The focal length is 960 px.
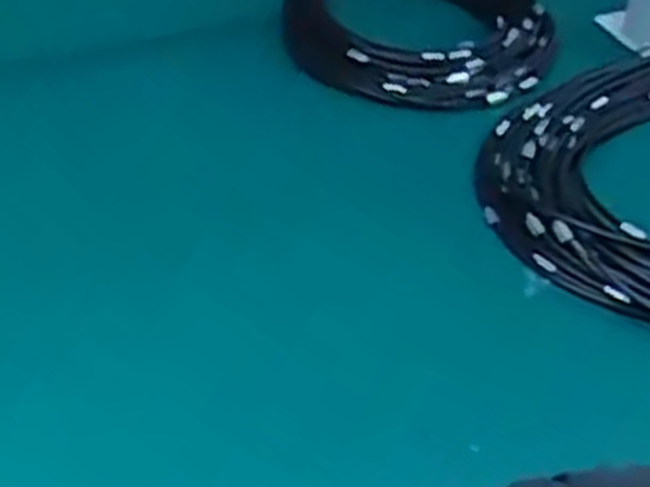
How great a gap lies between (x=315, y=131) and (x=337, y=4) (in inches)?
6.09

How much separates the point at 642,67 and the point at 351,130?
9.23 inches

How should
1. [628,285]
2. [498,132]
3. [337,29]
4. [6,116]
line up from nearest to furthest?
[628,285] → [498,132] → [337,29] → [6,116]

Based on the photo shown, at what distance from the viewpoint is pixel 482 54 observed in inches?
31.26

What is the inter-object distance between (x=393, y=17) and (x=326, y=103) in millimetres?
168

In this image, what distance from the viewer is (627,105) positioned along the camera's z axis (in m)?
0.761

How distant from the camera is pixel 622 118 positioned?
0.759 metres

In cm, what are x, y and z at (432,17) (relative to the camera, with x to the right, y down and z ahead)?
(9.7, -20.8, 91.2)

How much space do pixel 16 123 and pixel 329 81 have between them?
0.326 metres

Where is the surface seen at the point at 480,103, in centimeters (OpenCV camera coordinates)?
(12.1, -10.9, 77.7)

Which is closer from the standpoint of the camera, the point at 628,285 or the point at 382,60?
the point at 628,285

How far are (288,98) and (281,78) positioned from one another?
1.8 cm

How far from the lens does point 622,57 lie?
2.741 feet

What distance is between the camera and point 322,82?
80.9 cm

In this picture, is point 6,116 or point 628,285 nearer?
point 628,285

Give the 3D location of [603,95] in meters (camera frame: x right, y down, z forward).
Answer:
(0.209, -0.112, 0.759)

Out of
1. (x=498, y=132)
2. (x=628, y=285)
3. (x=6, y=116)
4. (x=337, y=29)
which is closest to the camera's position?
(x=628, y=285)

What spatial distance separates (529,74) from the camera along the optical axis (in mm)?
800

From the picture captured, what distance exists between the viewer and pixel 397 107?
0.782 metres

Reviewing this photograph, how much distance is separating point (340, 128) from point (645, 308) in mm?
331

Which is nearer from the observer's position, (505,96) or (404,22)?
(505,96)

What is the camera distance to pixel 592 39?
2.835ft

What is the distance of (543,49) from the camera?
0.808 m
